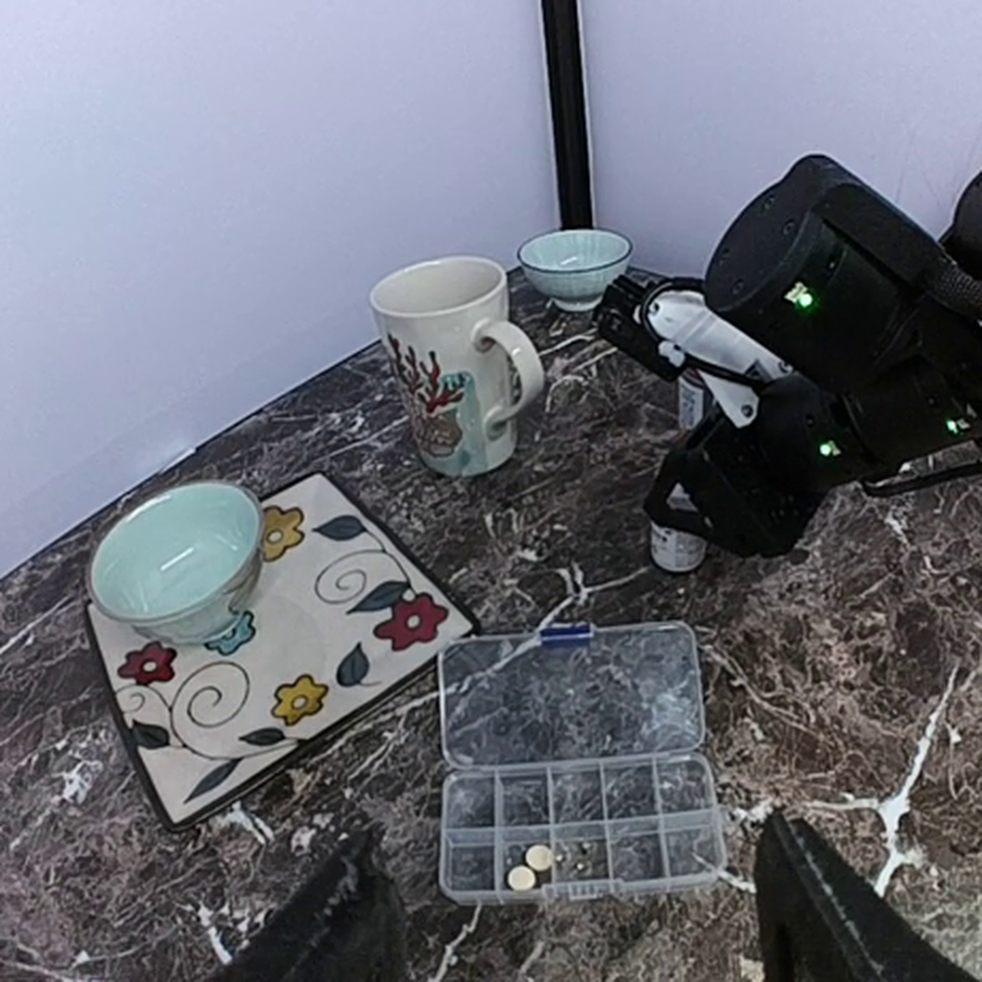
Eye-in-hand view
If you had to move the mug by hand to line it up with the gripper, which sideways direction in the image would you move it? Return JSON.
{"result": "right"}
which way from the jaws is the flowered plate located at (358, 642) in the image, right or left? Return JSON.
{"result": "left"}
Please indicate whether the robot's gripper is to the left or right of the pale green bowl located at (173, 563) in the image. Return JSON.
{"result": "right"}
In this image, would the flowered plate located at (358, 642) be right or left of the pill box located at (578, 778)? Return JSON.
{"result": "left"}
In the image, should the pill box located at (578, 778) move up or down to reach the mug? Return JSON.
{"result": "up"}
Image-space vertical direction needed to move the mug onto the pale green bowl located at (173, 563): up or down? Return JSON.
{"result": "down"}
